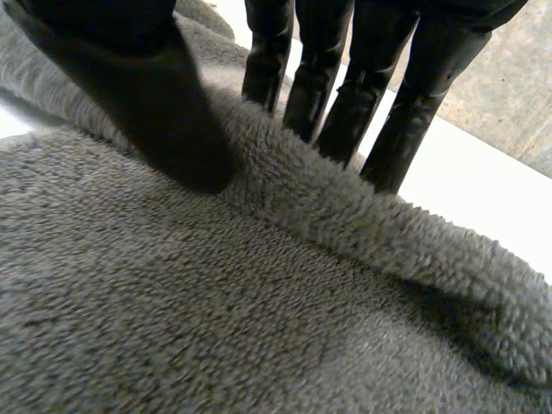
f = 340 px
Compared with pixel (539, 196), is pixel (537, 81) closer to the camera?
no
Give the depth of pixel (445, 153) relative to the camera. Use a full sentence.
The distance from the camera to pixel (445, 153) comes out to 41.3 cm.
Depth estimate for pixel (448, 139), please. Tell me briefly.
Pixel (448, 139) sits 45.6 cm from the camera.
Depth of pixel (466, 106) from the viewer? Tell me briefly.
The z-distance from the camera to pixel (466, 106) is 53.5 cm.
